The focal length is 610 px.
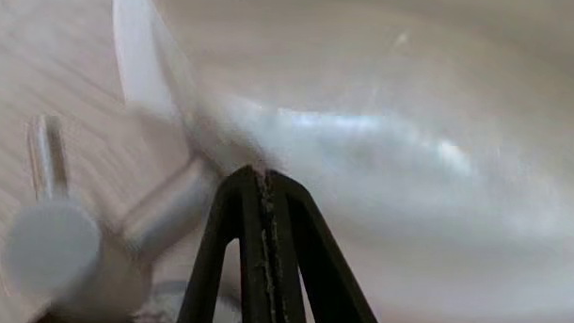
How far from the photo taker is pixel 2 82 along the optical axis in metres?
0.442

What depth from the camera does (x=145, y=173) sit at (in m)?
0.410

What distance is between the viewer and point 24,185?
1.336ft

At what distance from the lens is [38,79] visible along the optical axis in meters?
0.441

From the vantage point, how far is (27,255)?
0.431 ft

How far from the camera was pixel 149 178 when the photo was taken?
408mm

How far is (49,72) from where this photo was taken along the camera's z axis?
443mm

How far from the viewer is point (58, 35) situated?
1.497ft

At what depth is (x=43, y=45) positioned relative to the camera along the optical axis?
0.454 metres
